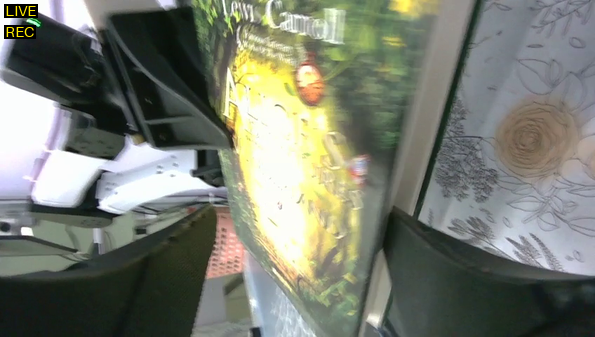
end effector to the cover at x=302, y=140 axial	2.6 centimeters
